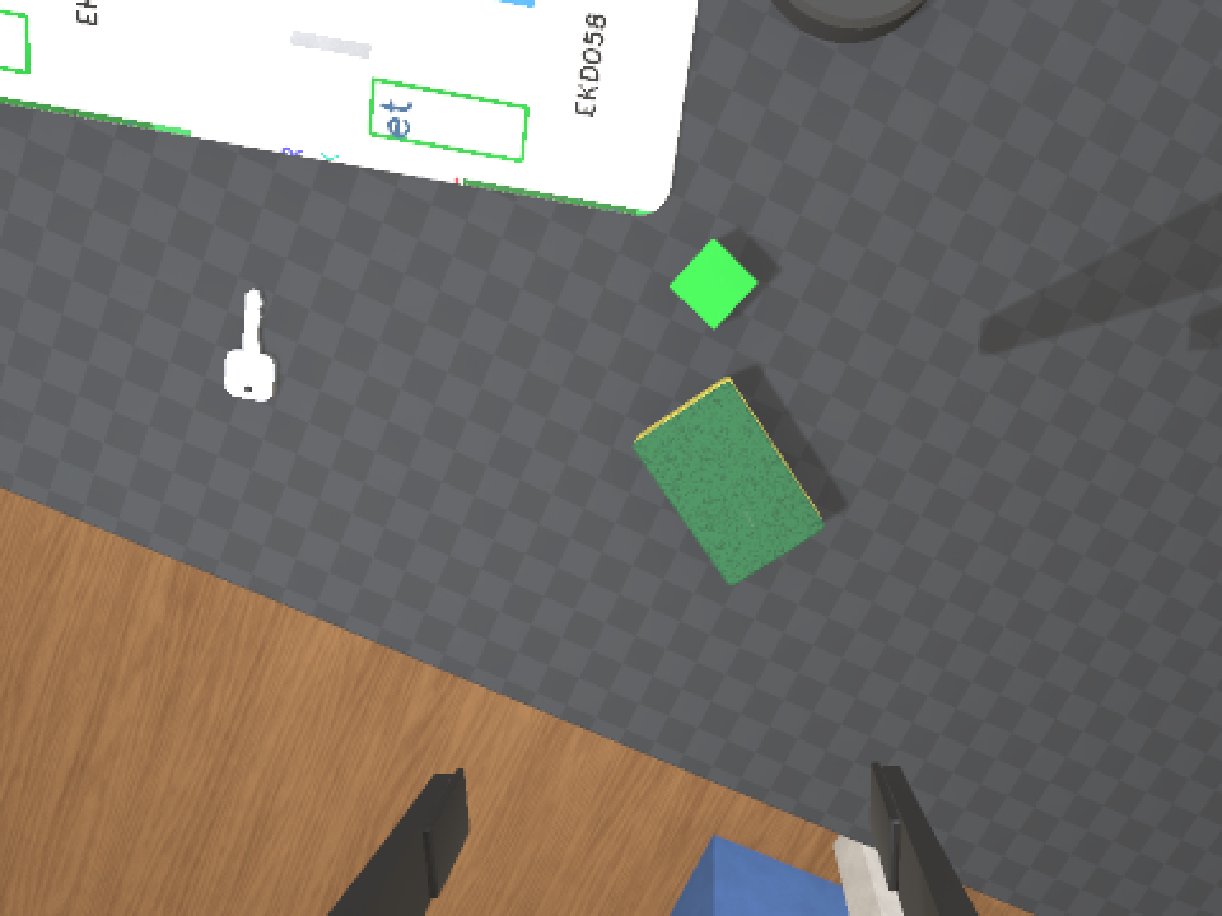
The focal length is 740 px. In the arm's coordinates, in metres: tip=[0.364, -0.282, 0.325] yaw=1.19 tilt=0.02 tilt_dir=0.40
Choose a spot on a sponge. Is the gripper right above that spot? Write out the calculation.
Sponge: at (729, 482)
Going straight down, the gripper lands at: (693, 475)
Offset right in the image ≈ 0.018 m
Offset up in the image ≈ -0.004 m
Image right, in the arm's axes = (cos(yaw), sin(yaw)) = (cos(1.19), sin(1.19)) = (0.372, 0.928)
Image up, in the arm's axes = (-sin(yaw), cos(yaw)) = (-0.928, 0.372)
Move = offset right * image right + offset up * image up = 0.018 * (0.372, 0.928) + (-0.004) * (-0.928, 0.372) = (0.010, 0.015) m
New position = tip + move = (0.364, -0.282) + (0.010, 0.015) = (0.374, -0.267) m
Distance to move = sqrt(0.010^2 + 0.015^2) = 0.018 m
Lined up (within 0.02 m)? 0.018 < 0.02, so yes
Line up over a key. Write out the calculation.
Key: at (250, 357)
Going straight down, the gripper lands at: (693, 475)
Offset right in the image ≈ -0.220 m
Offset up in the image ≈ 0.060 m
Image right, in the arm's axes = (cos(yaw), sin(yaw)) = (cos(1.19), sin(1.19)) = (0.372, 0.928)
Image up, in the arm's axes = (-sin(yaw), cos(yaw)) = (-0.928, 0.372)
Move = offset right * image right + offset up * image up = -0.220 * (0.372, 0.928) + 0.060 * (-0.928, 0.372) = (-0.138, -0.182) m
New position = tip + move = (0.364, -0.282) + (-0.138, -0.182) = (0.226, -0.464) m
Distance to move = sqrt((-0.138)^2 + (-0.182)^2) = 0.228 m
Lined up before the move (within 0.02 m)? 0.228 >= 0.02, so no
